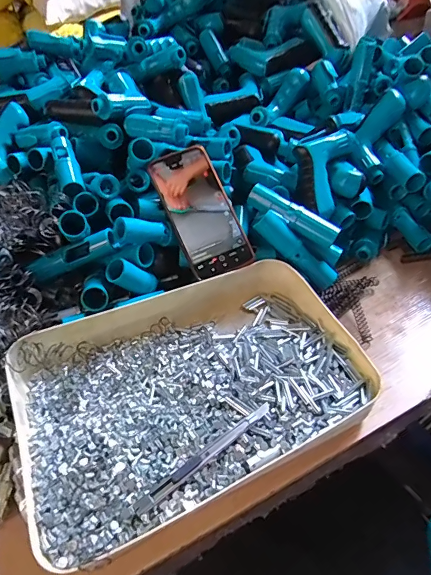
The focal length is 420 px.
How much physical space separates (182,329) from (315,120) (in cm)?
45.8

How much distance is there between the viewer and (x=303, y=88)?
0.712m

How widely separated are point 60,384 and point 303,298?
0.284 metres

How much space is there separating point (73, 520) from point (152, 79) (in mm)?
651

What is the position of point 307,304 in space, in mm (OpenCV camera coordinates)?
(107, 19, 484)

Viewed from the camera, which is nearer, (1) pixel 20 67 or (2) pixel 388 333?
(2) pixel 388 333

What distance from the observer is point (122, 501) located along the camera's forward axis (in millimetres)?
332

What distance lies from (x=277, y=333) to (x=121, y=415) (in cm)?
19.7

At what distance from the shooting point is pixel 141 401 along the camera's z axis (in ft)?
1.354

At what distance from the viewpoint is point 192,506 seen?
1.083ft

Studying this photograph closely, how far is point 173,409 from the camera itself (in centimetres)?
39.5

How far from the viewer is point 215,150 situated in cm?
58.5

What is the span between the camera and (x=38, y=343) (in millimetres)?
420

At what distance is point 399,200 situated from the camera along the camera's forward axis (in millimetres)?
601

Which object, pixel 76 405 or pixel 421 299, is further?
pixel 421 299

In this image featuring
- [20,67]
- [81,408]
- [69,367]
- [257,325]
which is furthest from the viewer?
[20,67]

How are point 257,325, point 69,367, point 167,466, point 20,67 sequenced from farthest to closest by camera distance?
point 20,67, point 257,325, point 69,367, point 167,466

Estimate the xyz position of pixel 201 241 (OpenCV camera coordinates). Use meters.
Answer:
(-0.017, -0.056, 0.504)

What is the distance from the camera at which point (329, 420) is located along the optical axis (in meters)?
0.381

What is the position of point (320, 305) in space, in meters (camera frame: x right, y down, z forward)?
(0.116, 0.020, 0.464)

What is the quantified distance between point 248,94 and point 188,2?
0.227m

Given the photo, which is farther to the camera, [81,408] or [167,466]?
[81,408]

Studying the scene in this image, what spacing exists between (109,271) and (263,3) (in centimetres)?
62.2
